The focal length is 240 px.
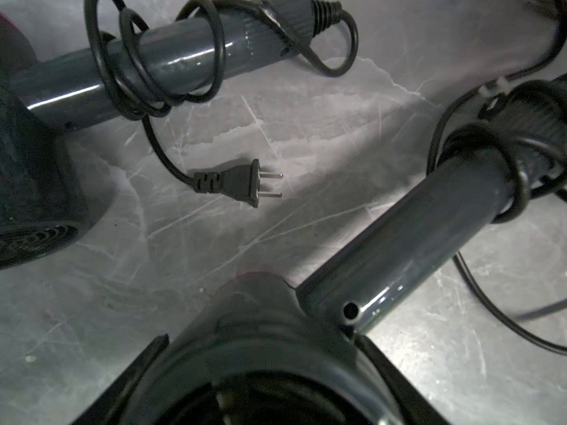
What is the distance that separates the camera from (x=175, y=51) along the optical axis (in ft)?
0.401

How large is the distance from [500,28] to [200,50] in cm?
23.2

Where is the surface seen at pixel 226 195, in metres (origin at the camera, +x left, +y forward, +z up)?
(0.038, 0.155, 0.010)

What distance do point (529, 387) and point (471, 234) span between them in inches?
5.16

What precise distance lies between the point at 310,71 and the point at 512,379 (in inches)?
9.24

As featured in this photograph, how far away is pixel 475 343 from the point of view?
165mm

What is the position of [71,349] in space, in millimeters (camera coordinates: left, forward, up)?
(127, 132, -76)

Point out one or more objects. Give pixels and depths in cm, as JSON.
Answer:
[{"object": "hair dryer", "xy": [412, 235], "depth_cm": 10.8}]

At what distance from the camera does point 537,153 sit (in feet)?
0.386

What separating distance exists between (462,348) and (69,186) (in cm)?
25.1

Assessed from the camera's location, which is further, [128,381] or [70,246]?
[70,246]

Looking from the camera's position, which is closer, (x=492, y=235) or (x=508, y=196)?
(x=508, y=196)

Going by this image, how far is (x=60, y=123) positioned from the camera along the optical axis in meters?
0.116

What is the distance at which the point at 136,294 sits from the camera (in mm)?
140

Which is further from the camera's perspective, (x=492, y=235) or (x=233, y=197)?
(x=492, y=235)

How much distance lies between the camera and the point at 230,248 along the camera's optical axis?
0.151 metres

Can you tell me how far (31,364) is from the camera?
0.128 m

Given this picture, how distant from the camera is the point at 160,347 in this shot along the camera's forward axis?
82 mm
